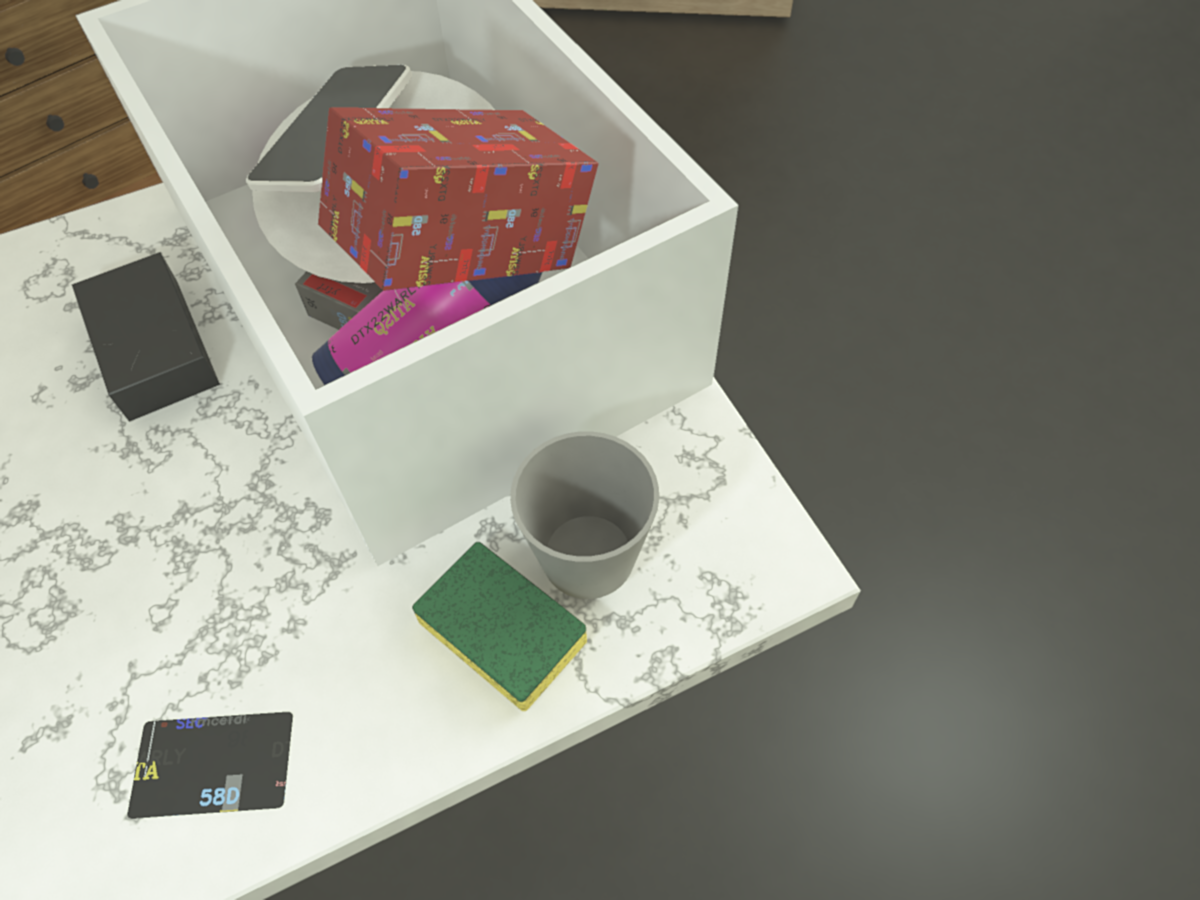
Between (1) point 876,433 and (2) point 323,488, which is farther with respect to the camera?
(1) point 876,433

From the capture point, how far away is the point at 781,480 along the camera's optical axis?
636 mm

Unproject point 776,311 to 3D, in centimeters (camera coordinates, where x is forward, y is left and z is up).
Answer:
(184.4, -33.9, 26.6)

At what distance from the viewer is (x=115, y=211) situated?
0.778 m

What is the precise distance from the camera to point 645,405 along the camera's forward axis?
646 millimetres

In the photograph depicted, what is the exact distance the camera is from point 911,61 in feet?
7.336

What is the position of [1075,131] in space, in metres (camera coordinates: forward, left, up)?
(2.101, -1.040, 0.697)

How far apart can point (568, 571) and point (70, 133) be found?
63.84 inches

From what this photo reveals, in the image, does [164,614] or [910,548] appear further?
[910,548]

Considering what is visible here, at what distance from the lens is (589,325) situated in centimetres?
54.0

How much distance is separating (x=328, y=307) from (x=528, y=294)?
241 millimetres

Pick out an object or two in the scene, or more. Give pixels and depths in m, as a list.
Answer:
- cup (585, 510): 0.615 m
- box (451, 194): 0.490 m

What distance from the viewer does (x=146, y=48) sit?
66.4 cm

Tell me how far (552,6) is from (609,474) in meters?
2.074

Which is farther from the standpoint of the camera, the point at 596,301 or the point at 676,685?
the point at 676,685

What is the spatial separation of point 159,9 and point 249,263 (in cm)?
18.1

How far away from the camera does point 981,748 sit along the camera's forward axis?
140.3cm

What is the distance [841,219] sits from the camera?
197.1 centimetres
